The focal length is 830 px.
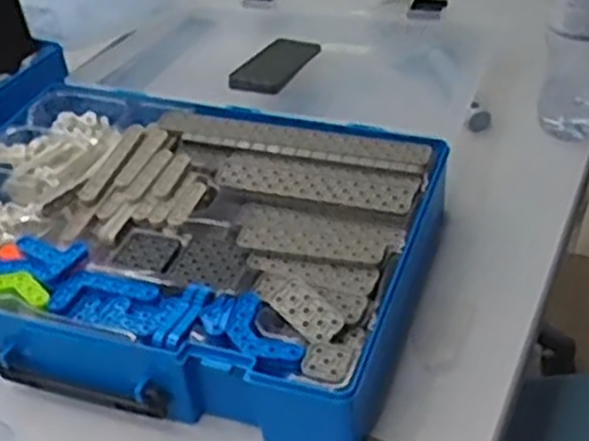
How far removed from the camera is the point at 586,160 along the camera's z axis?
725 millimetres

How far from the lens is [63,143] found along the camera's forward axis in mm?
673

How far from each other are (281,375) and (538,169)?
0.362 meters

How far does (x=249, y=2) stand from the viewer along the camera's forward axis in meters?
0.925

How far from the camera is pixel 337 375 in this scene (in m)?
0.476

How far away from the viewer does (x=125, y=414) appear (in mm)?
541

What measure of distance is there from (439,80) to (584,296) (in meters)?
0.755

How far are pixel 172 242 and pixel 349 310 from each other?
0.145 metres

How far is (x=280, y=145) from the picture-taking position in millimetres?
658

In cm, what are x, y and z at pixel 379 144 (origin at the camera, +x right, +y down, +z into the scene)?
(6.6, -5.9, 64.4)

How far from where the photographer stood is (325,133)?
0.665 m

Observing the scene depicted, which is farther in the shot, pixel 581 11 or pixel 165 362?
pixel 581 11

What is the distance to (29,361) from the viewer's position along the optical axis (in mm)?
549

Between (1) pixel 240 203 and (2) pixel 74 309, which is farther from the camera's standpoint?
(1) pixel 240 203

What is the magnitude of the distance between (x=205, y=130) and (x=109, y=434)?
0.259 meters

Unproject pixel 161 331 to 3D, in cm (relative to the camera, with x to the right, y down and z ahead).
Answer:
(-7.9, 6.7, 51.1)

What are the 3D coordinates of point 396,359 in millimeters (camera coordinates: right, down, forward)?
(63, 86, 517)

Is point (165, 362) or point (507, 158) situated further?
point (507, 158)

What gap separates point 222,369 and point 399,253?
14.4 cm

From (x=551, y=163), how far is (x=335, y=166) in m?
0.222

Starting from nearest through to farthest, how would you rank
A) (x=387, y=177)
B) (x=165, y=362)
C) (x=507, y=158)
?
(x=165, y=362)
(x=387, y=177)
(x=507, y=158)

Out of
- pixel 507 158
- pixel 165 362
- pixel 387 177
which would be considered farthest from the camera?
pixel 507 158

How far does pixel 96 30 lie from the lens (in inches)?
40.74
